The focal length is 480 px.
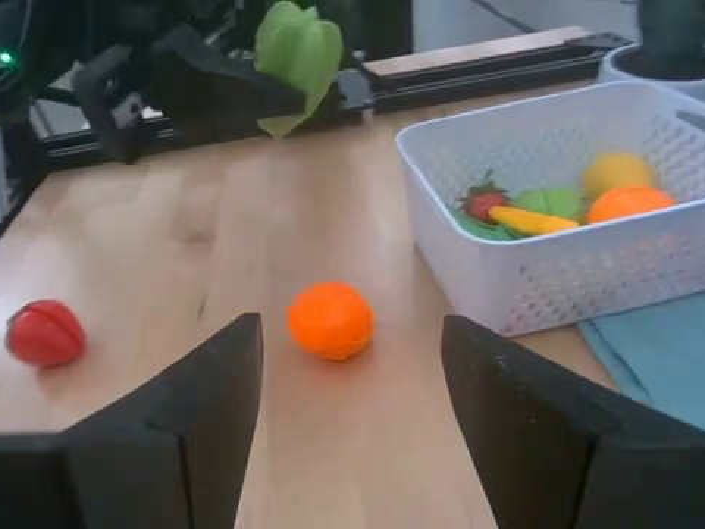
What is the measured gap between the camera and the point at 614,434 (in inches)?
2.41

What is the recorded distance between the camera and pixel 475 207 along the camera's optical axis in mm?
361

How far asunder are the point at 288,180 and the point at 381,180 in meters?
0.095

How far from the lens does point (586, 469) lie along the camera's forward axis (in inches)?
2.51

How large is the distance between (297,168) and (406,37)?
2.166m

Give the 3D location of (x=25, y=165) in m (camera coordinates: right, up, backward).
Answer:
(-0.396, 0.120, -0.543)

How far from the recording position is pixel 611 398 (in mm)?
71

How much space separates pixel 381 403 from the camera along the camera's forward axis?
0.914 ft

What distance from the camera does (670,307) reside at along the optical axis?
306mm

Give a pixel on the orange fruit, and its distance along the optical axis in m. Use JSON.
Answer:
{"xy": [329, 319], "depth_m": 0.287}

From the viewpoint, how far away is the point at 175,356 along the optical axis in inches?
12.50

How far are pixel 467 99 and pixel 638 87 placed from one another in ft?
0.794

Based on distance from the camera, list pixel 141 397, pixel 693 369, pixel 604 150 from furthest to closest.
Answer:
pixel 604 150 > pixel 693 369 > pixel 141 397

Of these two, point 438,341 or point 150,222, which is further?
point 150,222

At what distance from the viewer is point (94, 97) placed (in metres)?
0.222

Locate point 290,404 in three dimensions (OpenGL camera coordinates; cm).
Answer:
(-3.8, -8.3, -28.2)

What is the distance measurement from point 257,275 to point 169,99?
16.0cm

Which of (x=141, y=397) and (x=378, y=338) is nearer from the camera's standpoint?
(x=141, y=397)
